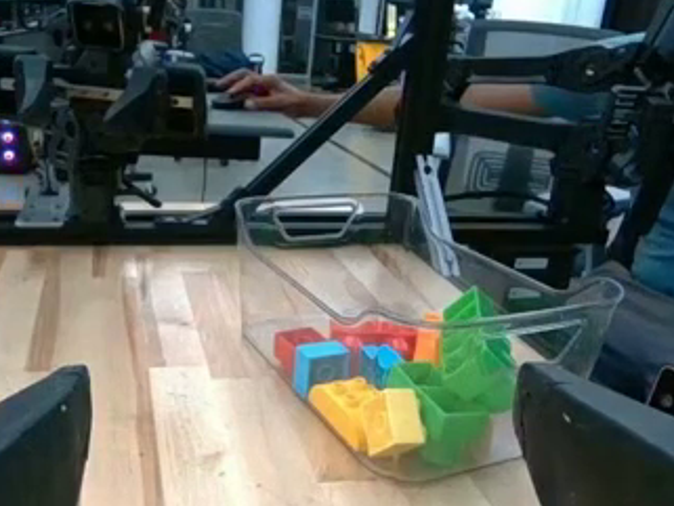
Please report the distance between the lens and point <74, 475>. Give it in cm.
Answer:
Point <74, 475> sits about 9.2 centimetres away.
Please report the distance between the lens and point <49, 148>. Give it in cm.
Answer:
Point <49, 148> sits about 68.8 centimetres away.
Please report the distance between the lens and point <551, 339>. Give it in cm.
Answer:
Point <551, 339> sits about 40.6 centimetres away.
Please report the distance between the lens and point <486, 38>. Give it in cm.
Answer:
Point <486, 38> sits about 182.1 centimetres away.
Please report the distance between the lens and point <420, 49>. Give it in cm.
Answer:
Point <420, 49> sits about 74.9 centimetres away.
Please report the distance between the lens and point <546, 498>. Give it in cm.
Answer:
Point <546, 498> sits about 10.1 centimetres away.
